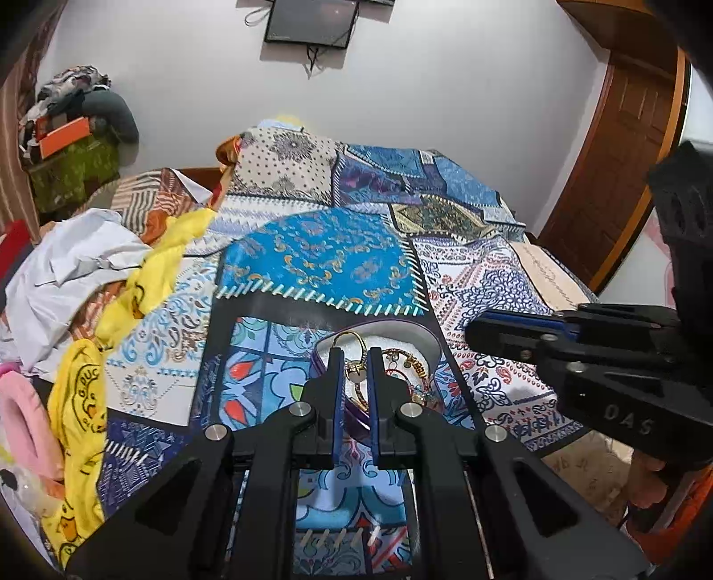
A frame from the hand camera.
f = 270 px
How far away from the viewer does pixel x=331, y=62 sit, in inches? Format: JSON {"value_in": 39.6}
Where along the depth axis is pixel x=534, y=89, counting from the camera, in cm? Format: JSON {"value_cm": 115.2}
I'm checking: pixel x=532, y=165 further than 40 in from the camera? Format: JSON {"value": true}
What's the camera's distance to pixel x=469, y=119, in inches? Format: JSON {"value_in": 52.1}
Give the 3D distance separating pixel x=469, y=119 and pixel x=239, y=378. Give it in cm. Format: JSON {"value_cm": 174.2}
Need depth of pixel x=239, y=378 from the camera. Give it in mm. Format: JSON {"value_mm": 182}
